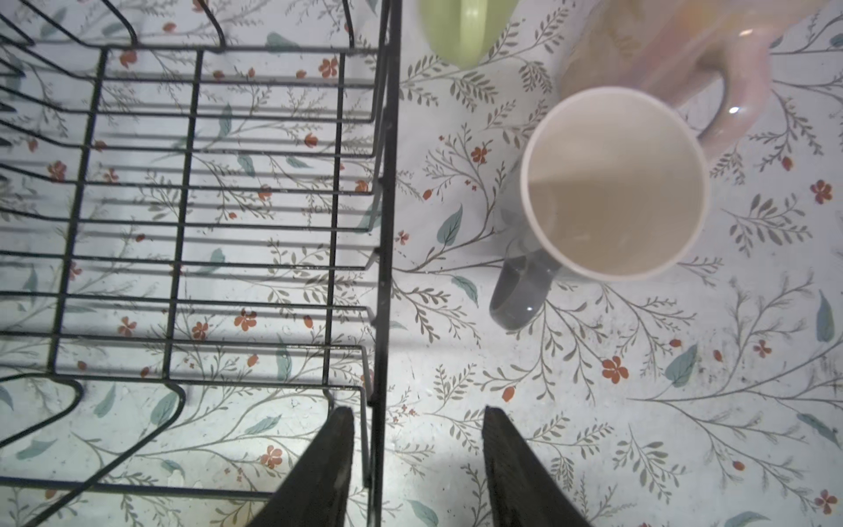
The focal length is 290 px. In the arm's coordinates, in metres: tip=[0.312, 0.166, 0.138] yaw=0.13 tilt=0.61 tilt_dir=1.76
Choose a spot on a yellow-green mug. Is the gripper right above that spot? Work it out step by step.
Yellow-green mug: pixel (463, 26)
Where the gripper would land: (426, 357)
Offset right in the picture ≈ 0.021 m
Offset up in the picture ≈ 0.173 m
Picture right, in the arm's axes = (cos(yaw), sin(yaw)) = (cos(0.13), sin(0.13)) = (0.992, 0.130)
Picture up, in the arm's axes = (-sin(yaw), cos(yaw)) = (-0.130, 0.992)
Move = offset right × picture right + offset up × picture up = 0.021 × (0.992, 0.130) + 0.173 × (-0.130, 0.992) = (-0.002, 0.174) m
New position = tip + move = (0.312, 0.166) + (-0.002, 0.174) = (0.310, 0.340) m
Length of the move = √((-0.002)² + 0.174²) = 0.174 m
Lined up (within 0.02 m)? 0.174 ≥ 0.02, so no
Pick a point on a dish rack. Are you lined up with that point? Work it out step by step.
Dish rack: pixel (197, 169)
Where the gripper would land: (426, 357)
Offset right in the picture ≈ -0.186 m
Offset up in the picture ≈ 0.136 m
Picture right, in the arm's axes = (cos(yaw), sin(yaw)) = (cos(0.13), sin(0.13)) = (0.992, 0.130)
Picture up, in the arm's axes = (-sin(yaw), cos(yaw)) = (-0.130, 0.992)
Move = offset right × picture right + offset up × picture up = -0.186 × (0.992, 0.130) + 0.136 × (-0.130, 0.992) = (-0.202, 0.111) m
New position = tip + move = (0.312, 0.166) + (-0.202, 0.111) = (0.110, 0.277) m
Length of the move = √((-0.202)² + 0.111²) = 0.230 m
Lined up (within 0.02 m)? 0.230 ≥ 0.02, so no
